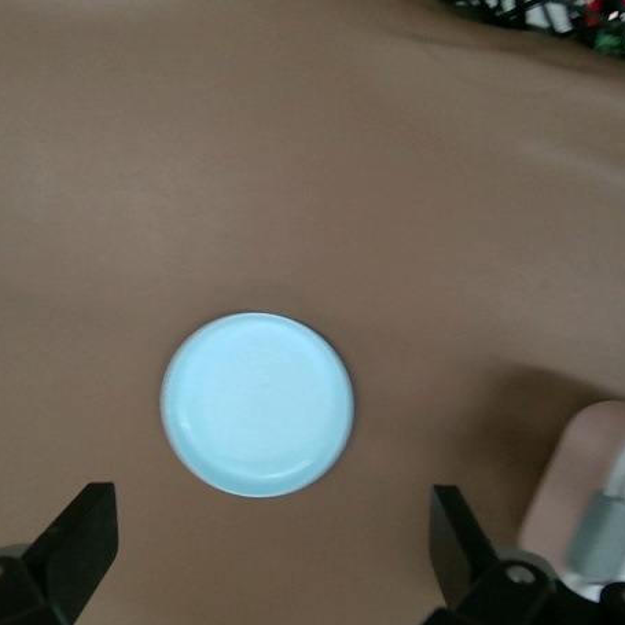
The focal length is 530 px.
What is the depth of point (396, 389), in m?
0.54
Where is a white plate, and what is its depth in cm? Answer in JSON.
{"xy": [257, 397], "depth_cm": 53.8}
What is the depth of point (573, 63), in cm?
51.0
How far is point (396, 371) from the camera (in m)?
0.54
